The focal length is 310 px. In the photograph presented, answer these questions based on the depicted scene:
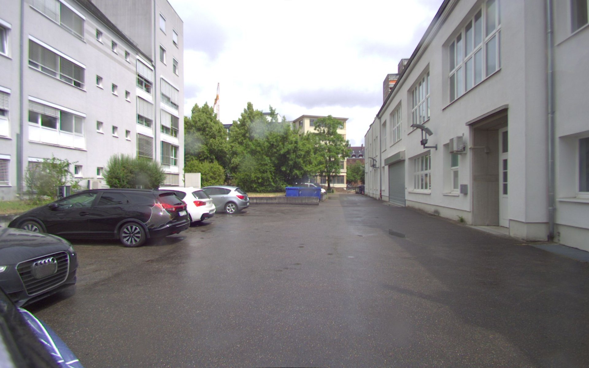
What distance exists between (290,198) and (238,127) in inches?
1161

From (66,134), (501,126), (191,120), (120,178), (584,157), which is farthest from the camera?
(191,120)

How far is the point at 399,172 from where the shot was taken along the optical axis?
22966 millimetres

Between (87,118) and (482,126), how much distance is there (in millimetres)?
21914

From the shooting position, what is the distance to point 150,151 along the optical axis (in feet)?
93.0

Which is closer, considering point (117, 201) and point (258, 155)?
point (117, 201)

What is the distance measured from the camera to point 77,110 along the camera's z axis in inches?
746

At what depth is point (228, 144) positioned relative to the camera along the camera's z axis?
4662 centimetres

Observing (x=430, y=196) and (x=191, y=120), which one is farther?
(x=191, y=120)

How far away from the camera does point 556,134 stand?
23.9ft

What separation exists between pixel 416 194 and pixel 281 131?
16.1m

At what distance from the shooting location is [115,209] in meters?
7.73

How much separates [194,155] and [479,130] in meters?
39.0

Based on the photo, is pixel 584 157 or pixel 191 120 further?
pixel 191 120

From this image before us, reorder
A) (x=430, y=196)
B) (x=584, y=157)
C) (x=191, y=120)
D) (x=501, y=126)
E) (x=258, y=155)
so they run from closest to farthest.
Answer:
(x=584, y=157), (x=501, y=126), (x=430, y=196), (x=258, y=155), (x=191, y=120)

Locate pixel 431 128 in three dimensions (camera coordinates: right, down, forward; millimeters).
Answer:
(6953, -2579, 15018)

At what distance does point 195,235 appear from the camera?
10.9 meters

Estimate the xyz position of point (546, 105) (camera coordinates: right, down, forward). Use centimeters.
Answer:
(627, -185, 748)

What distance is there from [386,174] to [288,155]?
9.38 metres

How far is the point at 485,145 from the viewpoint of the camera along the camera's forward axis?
10.5 metres

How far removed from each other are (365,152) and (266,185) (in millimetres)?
22548

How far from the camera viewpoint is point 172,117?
33088mm

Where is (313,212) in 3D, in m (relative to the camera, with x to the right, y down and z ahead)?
(1.37, 1.66, 17.40)
